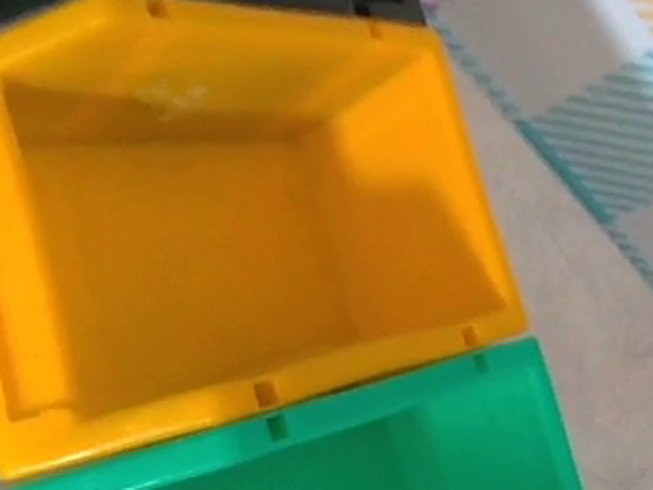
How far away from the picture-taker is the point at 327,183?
0.360 meters

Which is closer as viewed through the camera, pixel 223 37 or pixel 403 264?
pixel 223 37

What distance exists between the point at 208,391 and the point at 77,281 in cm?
9.4

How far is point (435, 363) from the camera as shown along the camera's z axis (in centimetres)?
26.8

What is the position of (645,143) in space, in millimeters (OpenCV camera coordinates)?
(184, -58, 492)

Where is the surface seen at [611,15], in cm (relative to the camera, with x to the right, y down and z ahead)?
(15.0, -11.9, 45.2)

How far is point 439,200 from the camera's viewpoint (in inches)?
12.58

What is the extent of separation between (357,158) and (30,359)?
0.169m

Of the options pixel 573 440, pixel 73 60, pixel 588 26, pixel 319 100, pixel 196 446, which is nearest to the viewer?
pixel 196 446

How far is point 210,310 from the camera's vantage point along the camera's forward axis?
1.030 ft

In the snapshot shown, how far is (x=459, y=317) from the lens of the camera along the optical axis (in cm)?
31.5

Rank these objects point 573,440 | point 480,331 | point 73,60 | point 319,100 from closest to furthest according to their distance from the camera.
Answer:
point 73,60, point 480,331, point 319,100, point 573,440

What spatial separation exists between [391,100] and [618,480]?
24.8 cm

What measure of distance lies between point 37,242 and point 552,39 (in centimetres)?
33.7

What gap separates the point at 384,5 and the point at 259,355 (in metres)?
0.137

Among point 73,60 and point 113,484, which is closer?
point 113,484

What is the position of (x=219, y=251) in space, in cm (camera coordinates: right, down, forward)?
(-4.2, 0.3, 32.5)

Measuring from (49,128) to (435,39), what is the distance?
0.143m

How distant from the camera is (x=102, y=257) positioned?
292 millimetres

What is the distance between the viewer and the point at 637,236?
53.7 centimetres

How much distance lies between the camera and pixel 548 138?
20.28 inches

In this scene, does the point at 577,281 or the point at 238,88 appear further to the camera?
the point at 577,281

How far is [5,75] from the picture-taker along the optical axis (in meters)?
0.237
